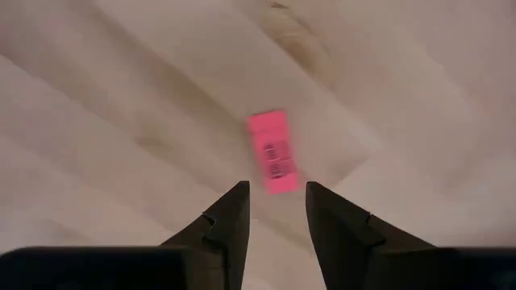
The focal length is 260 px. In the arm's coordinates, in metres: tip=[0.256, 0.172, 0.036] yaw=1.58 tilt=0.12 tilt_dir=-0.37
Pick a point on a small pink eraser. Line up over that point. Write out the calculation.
Small pink eraser: at (268, 123)
Spot straight below the gripper: (278, 145)
Gap right in the image ≈ -0.006 m
Gap up in the image ≈ 0.012 m
Image right, in the arm's axes = (cos(yaw), sin(yaw)) = (cos(1.58), sin(1.58)) = (-0.009, 1.000)
Image up, in the arm's axes = (-sin(yaw), cos(yaw)) = (-1.000, -0.009)
Move = gap right × image right + gap up × image up = -0.006 × (-0.009, 1.000) + 0.012 × (-1.000, -0.009) = (-0.012, -0.006) m
New position = tip + move = (0.256, 0.172) + (-0.012, -0.006) = (0.244, 0.166) m
Length of the move = √((-0.012)² + (-0.006)²) = 0.013 m
Lined up before the move (within 0.02 m)? 0.013 < 0.02, so yes
